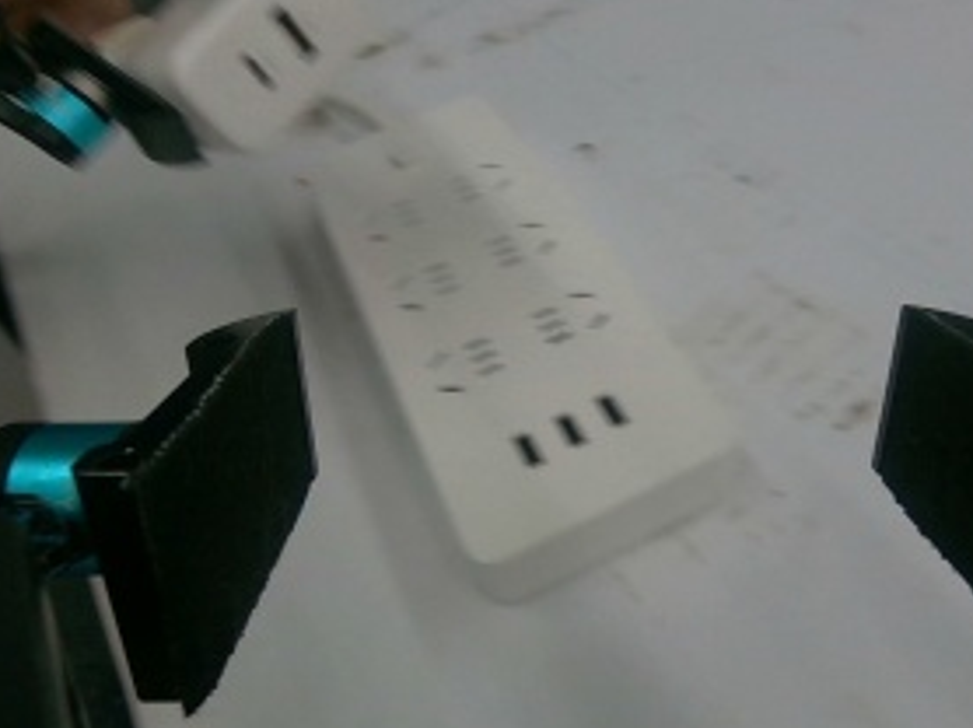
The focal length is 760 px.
What gripper opening do I need for the white power strip at (575, 435), in mm? Use a full sentence.
Answer:
To grasp the white power strip at (575, 435), the gripper must open about 85 millimetres.
How far away does the white power strip at (575, 435) sit from the point where this was shot, in mm? Use a full sentence.
Answer:
The range from the camera to the white power strip at (575, 435) is 222 millimetres.
